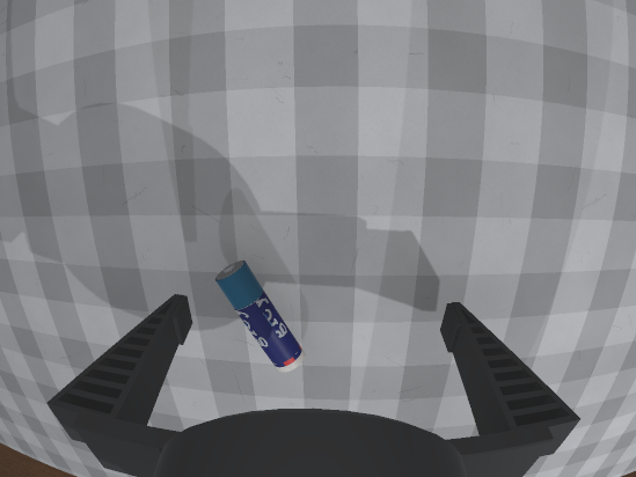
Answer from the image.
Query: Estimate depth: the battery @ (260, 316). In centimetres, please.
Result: 14.2 centimetres
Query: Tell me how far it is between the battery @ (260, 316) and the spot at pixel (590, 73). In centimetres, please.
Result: 16.9 centimetres
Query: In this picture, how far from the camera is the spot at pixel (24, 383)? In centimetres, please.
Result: 19.7 centimetres
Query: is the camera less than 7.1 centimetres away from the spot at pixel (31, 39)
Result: No
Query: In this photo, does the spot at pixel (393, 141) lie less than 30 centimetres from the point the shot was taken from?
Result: Yes
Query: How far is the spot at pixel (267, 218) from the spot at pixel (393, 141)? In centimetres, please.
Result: 5.6 centimetres
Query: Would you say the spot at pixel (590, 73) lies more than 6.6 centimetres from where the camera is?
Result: Yes
